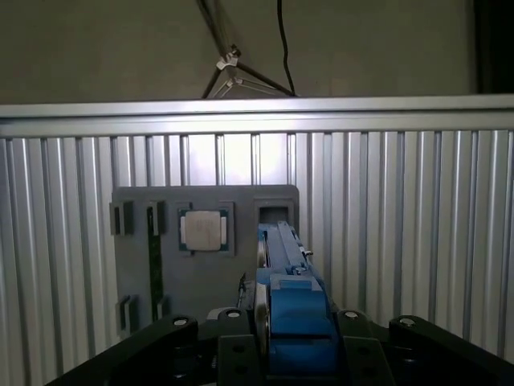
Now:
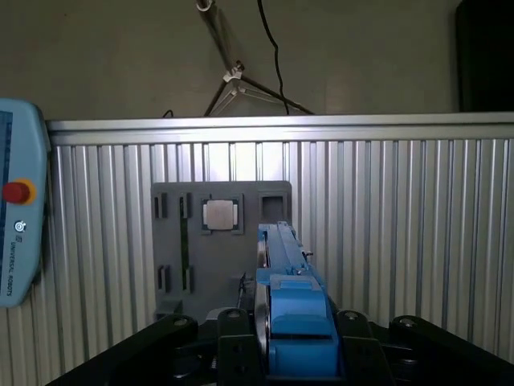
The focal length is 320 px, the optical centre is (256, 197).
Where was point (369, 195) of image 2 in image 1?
[400, 204]
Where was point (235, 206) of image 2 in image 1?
[224, 219]
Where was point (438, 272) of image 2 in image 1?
[492, 305]
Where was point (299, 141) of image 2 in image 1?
[308, 133]
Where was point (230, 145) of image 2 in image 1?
[217, 137]
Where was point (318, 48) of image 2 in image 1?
[323, 35]
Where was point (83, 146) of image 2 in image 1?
[22, 139]
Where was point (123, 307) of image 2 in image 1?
[77, 349]
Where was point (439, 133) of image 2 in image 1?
[495, 123]
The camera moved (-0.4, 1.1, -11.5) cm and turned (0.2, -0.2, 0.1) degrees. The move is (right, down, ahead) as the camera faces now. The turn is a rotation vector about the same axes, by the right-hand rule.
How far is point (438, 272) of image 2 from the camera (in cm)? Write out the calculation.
Match in image 1: (492, 305)
Lens distortion: small
Corrected for the turn = (492, 305) rotated by (-0.2, 0.2, -0.1) degrees = (494, 306)
Disparity in x = 494 − 438 = 56 px
Pixels from centre = 494 − 256 = 238 px
Depth = (focal length × move right − pixels from centre × move ahead) ÷ disparity = (320 × (-0.4) − 238 × (-11.5)) ÷ 56 = (-128 − (-2737)) ÷ 56 = 2609 ÷ 56 = 46.6 cm
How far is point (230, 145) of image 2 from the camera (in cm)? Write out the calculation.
Match in image 1: (217, 137)
Lens distortion: small
Corrected for the turn = (217, 137) rotated by (-0.2, 0.2, -0.1) degrees = (218, 138)
Disparity in x = 218 − 230 = -12 px
Pixels from centre = 218 − 256 = -38 px
Depth = (focal length × move right − pixels from centre × move ahead) ÷ disparity = (320 × (-0.4) − (-38) × (-11.5)) ÷ (-12) = (-128 − 437) ÷ (-12) = -565 ÷ (-12) = 47.1 cm
